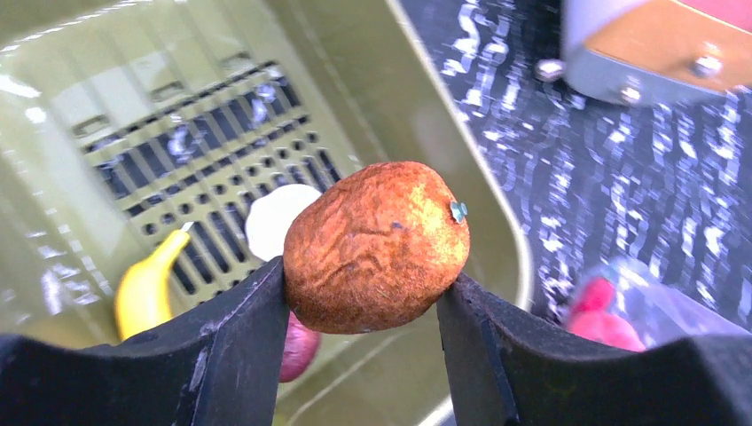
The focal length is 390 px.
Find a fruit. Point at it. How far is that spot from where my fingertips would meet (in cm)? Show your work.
Where the fingertips would meet: pixel (364, 265), depth ~ 14.9 cm
Fruit: pixel (377, 241), depth ~ 10.8 cm
Ahead = object depth - fingertip depth = 10.8 - 14.9 = -4.1 cm
Right of the fingertips ~ 0.4 cm
Down from the fingertips ~ -1.2 cm
Total distance = sqrt(ahead**2 + right**2 + down**2) = sqrt((-4.1)**2 + 0.4**2 + (-1.2)**2) = 4.3 cm
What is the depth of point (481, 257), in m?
0.276
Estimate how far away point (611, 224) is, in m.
0.496
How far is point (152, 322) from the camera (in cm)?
27.6
